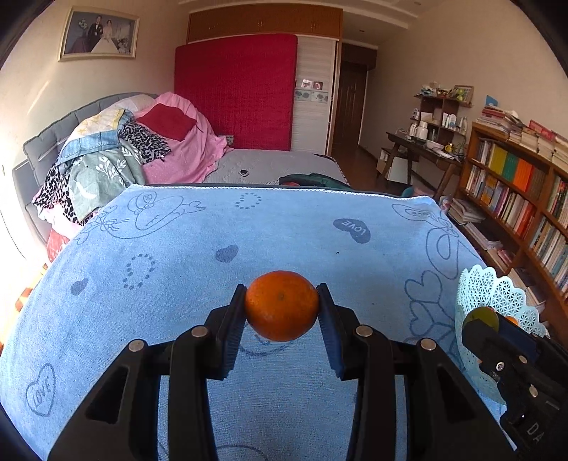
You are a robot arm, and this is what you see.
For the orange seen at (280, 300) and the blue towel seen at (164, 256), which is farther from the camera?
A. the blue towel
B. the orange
A.
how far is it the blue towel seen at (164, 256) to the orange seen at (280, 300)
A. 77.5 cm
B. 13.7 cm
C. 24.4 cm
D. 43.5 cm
C.
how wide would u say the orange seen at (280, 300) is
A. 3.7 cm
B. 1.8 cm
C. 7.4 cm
A.
